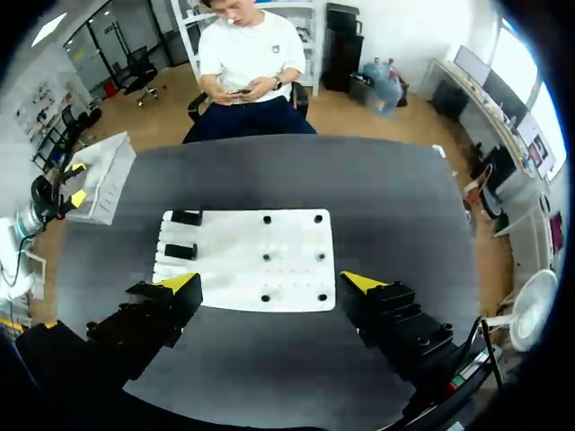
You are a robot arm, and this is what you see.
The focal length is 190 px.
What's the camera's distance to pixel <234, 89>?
76.9 cm.

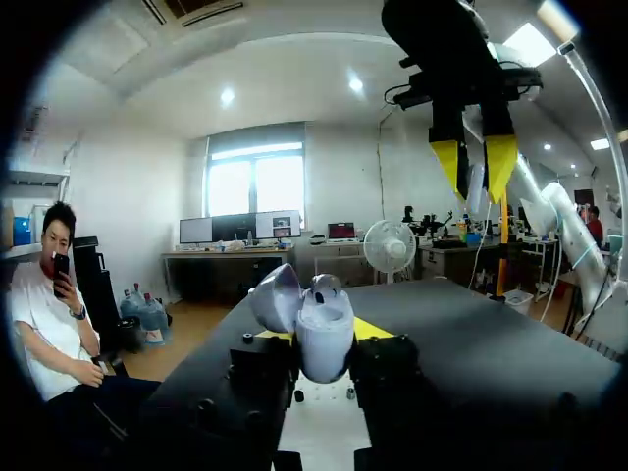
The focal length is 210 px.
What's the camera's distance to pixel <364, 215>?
281.5 cm.

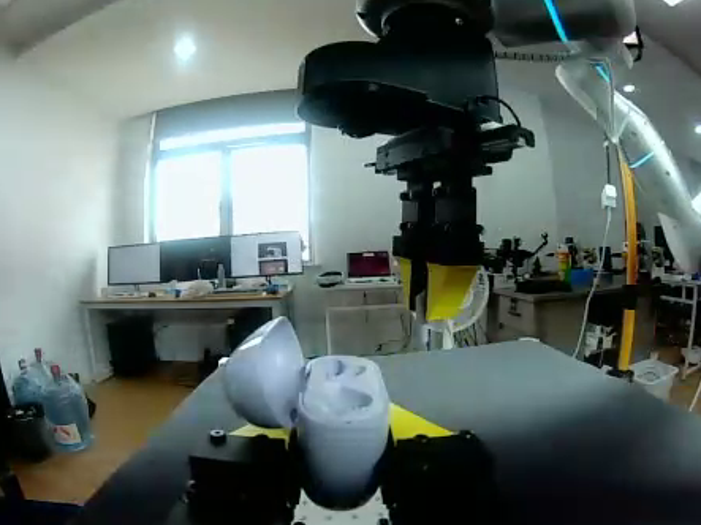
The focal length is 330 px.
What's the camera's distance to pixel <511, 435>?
30.1 cm.

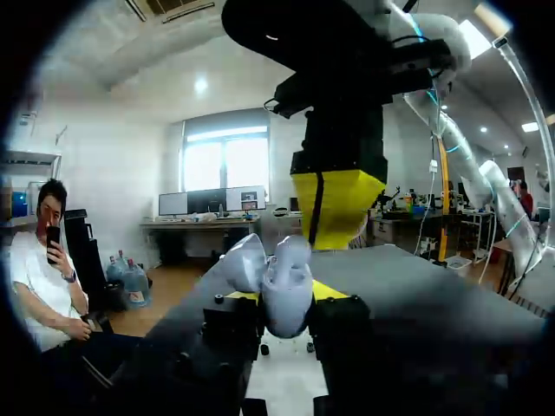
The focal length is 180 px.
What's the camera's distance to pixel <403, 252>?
55.3 cm.

